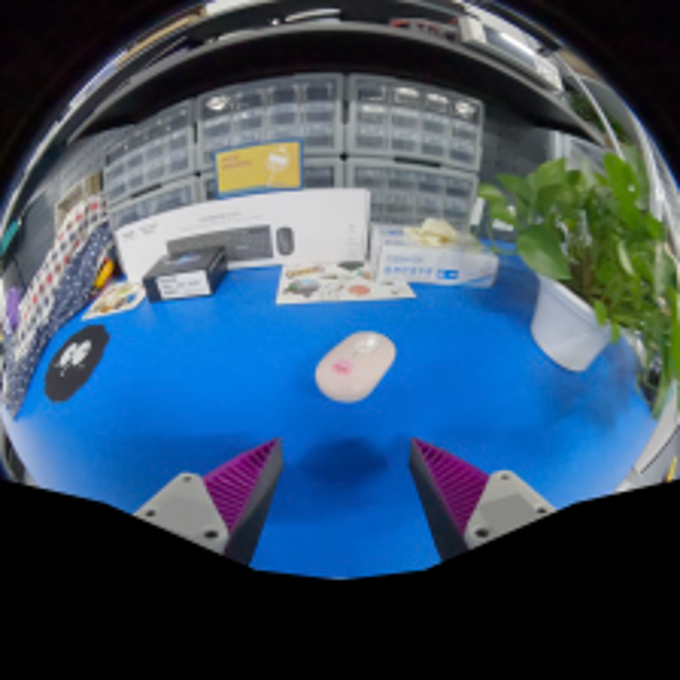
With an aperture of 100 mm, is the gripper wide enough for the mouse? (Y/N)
Y
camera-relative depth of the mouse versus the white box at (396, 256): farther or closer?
closer
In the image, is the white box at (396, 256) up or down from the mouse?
up
